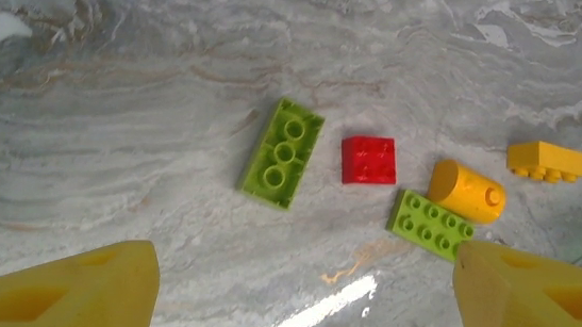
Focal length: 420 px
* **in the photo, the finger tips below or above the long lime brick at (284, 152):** below
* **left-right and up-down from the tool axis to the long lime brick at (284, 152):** 1.3 cm left; 6.7 cm down
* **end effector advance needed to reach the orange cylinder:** 16.6 cm
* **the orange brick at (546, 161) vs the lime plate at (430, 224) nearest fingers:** the lime plate
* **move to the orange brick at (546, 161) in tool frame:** 18.3 cm right; 10.0 cm down; 19.8 cm forward
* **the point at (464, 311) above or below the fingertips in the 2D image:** below
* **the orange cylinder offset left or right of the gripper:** 11.0 cm right
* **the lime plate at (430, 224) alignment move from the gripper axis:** 8.9 cm right; 12.9 cm down
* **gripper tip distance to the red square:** 19.0 cm
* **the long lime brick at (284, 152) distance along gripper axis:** 15.6 cm
